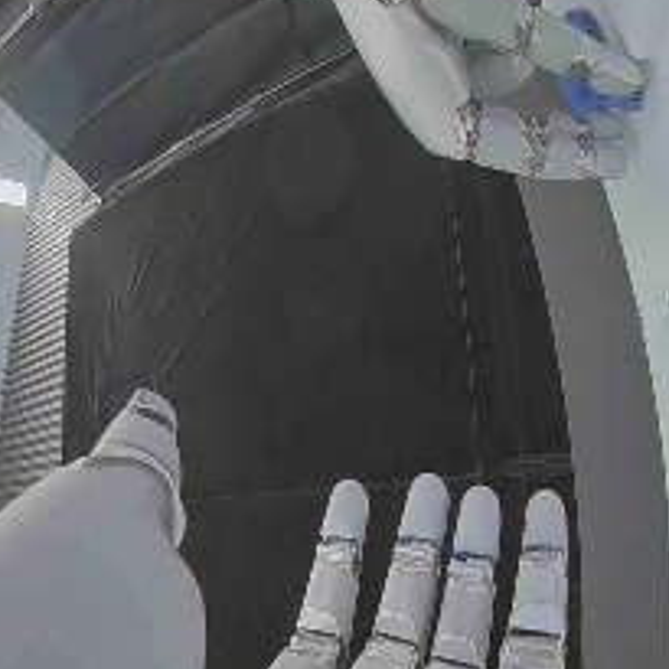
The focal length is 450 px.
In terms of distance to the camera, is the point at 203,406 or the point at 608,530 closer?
the point at 608,530

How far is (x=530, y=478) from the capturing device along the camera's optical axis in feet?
2.189

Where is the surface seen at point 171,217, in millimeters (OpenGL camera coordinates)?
(-444, 281, -1210)

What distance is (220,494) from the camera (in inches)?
36.46

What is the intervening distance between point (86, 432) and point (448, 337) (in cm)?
105.2

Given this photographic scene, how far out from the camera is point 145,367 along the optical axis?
113.3 centimetres

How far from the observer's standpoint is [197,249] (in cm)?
113.1

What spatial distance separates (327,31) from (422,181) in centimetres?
51.4

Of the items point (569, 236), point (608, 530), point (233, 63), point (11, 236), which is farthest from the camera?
point (11, 236)

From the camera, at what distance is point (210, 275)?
1.090 meters

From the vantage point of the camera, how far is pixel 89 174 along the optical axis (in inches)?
53.01

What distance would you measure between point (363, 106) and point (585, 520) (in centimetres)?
83.4

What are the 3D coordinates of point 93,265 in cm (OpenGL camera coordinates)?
(-78.6, 21.8, -135.7)

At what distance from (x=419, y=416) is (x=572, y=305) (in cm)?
40.8

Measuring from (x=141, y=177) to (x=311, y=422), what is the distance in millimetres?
901

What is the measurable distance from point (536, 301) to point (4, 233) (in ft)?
7.185

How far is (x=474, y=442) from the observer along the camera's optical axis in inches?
28.46

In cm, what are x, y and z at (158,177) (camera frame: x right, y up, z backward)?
(-50.8, 40.1, -128.1)

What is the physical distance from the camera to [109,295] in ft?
4.193

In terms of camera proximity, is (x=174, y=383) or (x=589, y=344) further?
(x=174, y=383)

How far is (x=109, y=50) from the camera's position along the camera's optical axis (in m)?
1.078

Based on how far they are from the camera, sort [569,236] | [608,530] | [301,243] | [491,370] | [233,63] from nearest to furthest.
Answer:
[608,530] < [569,236] < [491,370] < [301,243] < [233,63]

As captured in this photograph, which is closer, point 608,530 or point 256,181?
point 608,530
